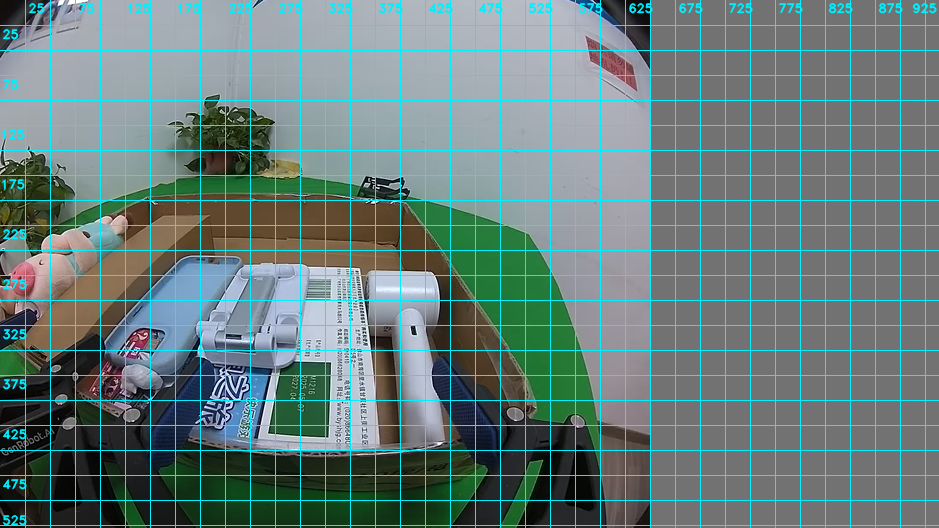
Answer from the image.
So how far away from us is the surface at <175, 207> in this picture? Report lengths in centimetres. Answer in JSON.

{"answer_cm": 36.6}

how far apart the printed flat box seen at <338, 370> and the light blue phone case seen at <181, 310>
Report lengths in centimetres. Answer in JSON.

{"answer_cm": 12.9}

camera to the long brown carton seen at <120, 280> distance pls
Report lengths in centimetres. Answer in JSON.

{"answer_cm": 17.5}

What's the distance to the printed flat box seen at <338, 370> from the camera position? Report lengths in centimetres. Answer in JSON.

{"answer_cm": 14.3}

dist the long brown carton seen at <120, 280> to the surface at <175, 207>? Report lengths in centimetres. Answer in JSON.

{"answer_cm": 22.7}

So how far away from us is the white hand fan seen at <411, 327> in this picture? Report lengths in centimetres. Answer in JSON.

{"answer_cm": 17.0}

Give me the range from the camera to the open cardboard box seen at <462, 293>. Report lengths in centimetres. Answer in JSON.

{"answer_cm": 17.2}

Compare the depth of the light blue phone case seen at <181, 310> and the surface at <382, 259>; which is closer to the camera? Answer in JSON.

{"answer": "light blue phone case seen at <181, 310>"}

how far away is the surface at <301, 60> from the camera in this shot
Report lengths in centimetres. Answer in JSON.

{"answer_cm": 79.0}

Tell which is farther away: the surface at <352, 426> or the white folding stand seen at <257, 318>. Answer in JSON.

{"answer": "white folding stand seen at <257, 318>"}

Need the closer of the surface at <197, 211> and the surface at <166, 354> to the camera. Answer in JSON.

{"answer": "surface at <166, 354>"}

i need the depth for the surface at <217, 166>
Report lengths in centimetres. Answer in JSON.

{"answer_cm": 98.7}

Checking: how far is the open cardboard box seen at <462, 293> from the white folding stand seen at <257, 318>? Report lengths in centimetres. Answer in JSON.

{"answer_cm": 14.3}

